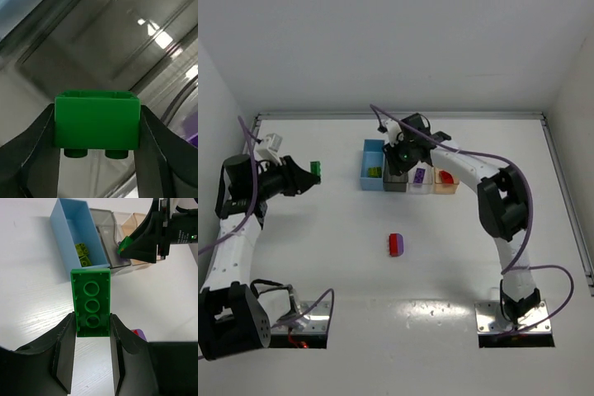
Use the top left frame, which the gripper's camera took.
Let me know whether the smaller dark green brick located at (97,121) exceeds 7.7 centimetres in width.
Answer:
no
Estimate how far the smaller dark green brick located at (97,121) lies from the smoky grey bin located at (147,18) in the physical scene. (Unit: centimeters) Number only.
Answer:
8.6
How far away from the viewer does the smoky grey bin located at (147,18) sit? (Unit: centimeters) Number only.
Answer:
18.8
